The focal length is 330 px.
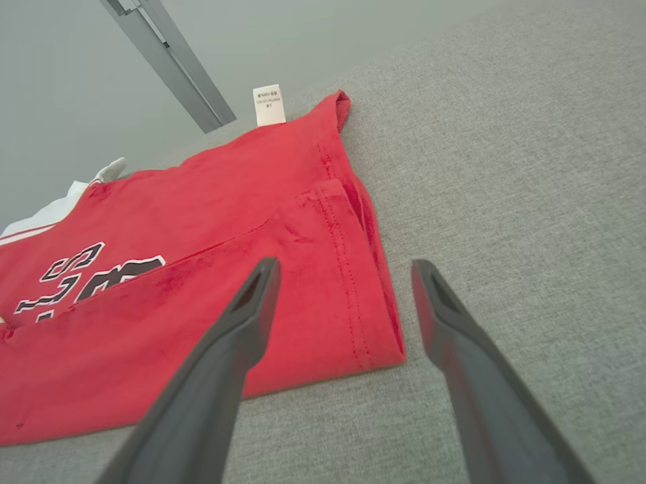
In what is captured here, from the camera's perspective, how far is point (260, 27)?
54.6cm

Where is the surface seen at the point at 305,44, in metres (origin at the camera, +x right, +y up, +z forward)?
(-0.030, 0.342, 0.569)

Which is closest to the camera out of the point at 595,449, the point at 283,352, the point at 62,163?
the point at 595,449

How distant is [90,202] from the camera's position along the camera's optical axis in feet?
1.09

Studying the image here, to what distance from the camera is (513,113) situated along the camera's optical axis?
20.4 cm

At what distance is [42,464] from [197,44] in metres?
0.59

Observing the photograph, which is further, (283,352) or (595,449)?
(283,352)

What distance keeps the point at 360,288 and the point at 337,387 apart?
44 mm

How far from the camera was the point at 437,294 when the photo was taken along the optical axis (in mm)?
90

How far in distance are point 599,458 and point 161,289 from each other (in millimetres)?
220

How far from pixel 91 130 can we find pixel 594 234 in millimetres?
788

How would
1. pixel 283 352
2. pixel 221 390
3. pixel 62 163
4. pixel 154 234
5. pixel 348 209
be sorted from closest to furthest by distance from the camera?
1. pixel 221 390
2. pixel 283 352
3. pixel 348 209
4. pixel 154 234
5. pixel 62 163

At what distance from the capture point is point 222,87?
61.1 centimetres

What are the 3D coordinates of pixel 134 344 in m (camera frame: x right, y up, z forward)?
(-0.105, -0.058, 0.188)

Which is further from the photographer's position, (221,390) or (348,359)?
(348,359)

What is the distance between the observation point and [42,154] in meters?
0.67

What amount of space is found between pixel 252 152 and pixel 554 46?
0.24 metres

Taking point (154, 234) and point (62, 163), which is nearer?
point (154, 234)

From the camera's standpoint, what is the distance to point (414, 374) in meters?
0.14

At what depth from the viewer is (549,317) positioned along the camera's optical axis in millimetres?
129

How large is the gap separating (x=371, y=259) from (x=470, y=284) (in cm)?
4.6

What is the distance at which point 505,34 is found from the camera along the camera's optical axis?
267 mm

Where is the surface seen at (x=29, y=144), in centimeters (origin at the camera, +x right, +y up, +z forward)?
(-57.7, 19.2, 65.1)
